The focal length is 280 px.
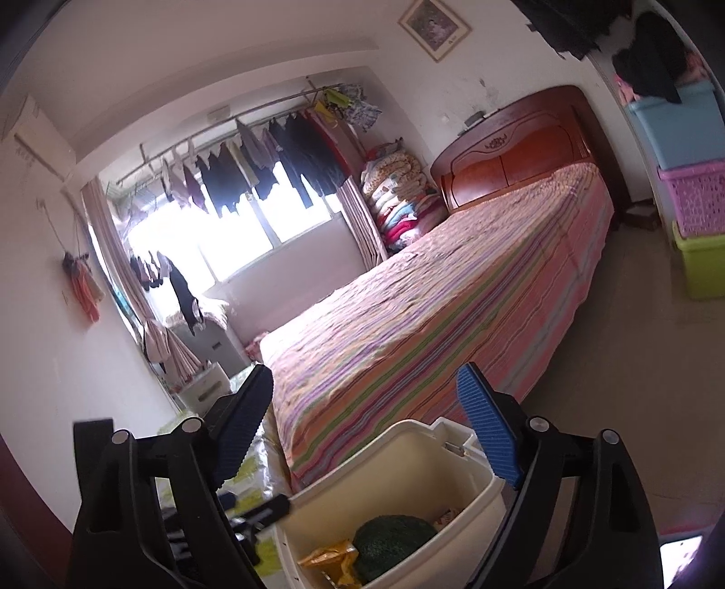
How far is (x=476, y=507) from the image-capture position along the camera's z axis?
158mm

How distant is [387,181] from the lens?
104.22 inches

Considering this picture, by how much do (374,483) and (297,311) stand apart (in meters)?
2.825

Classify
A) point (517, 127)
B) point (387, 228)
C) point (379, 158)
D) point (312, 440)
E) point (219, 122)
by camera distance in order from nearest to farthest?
1. point (312, 440)
2. point (517, 127)
3. point (219, 122)
4. point (379, 158)
5. point (387, 228)

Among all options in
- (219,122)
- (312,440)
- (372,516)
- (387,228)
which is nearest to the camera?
(372,516)

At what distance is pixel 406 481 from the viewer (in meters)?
0.296

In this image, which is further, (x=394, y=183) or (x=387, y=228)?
(x=387, y=228)

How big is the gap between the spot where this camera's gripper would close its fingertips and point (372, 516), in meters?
0.280

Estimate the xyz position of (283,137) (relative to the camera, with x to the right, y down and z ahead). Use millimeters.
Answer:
(-794, -1582, 2354)

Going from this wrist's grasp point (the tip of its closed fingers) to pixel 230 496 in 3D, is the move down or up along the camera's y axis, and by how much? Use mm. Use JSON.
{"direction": "down", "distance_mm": 150}

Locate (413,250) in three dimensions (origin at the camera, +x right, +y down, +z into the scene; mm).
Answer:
(310, -295, 1735)

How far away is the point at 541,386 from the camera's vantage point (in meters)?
0.752

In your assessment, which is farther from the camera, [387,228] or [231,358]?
[387,228]

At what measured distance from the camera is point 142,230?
216.6 cm

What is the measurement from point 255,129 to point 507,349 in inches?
114.32

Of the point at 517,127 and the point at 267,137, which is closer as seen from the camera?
the point at 517,127

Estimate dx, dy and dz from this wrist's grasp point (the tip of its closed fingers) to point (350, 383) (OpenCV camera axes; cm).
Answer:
(-2.7, 12.5, 37.5)

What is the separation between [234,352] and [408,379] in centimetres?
211.3

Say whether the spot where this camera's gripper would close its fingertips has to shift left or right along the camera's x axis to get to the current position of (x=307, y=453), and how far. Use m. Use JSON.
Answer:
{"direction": "left", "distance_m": 0.099}

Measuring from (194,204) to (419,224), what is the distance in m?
2.208

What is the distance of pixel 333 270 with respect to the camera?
3.180 meters

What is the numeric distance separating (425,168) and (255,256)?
6.729ft

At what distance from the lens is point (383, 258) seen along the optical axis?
3.071 metres

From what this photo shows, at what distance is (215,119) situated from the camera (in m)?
2.069

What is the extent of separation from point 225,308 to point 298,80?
8.295 feet

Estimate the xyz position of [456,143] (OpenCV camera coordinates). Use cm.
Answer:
(81.3, -136.0, 209.9)

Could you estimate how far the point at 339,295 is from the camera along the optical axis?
1594mm
